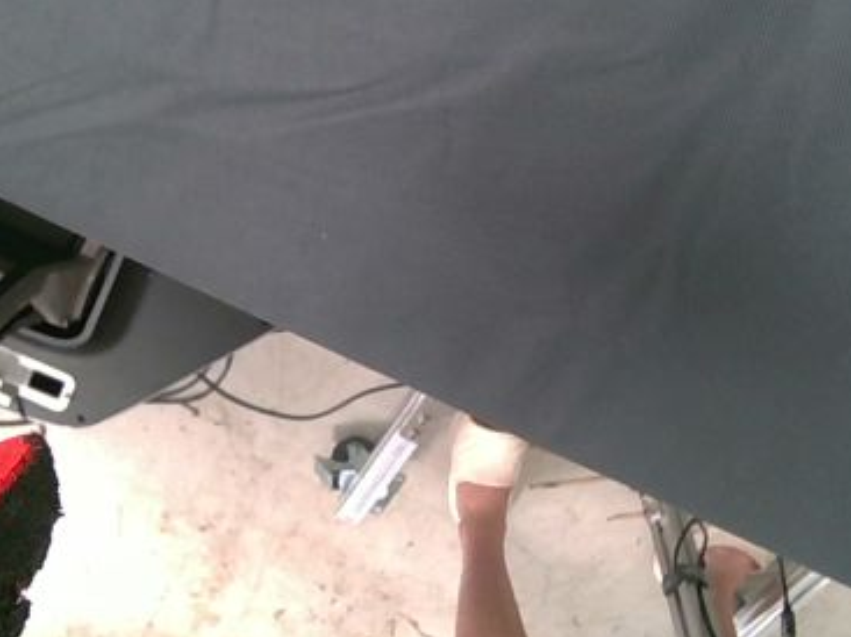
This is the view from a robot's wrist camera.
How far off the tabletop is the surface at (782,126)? about 0 millimeters
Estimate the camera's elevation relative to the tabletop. about 253 millimeters
